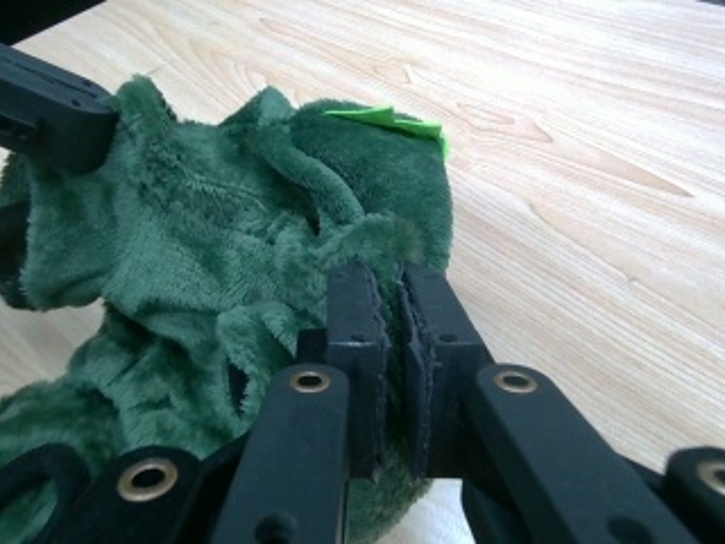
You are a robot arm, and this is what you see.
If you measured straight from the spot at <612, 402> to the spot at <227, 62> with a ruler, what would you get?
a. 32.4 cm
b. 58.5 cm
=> a
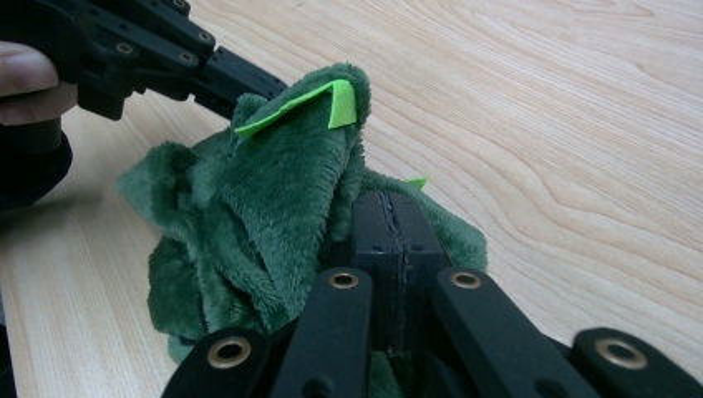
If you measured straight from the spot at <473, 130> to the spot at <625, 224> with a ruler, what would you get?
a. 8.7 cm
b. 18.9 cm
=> a
